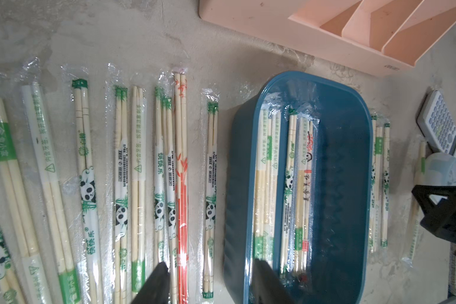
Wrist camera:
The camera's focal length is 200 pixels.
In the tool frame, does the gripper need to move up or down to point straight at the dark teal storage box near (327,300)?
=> Down
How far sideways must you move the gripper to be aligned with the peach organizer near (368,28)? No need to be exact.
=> Right 208 millimetres
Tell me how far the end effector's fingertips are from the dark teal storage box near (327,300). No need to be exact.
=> 224 millimetres
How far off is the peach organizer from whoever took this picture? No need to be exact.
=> 266 millimetres
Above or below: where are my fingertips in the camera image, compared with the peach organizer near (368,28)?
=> Below
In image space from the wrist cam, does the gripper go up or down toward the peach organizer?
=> Up
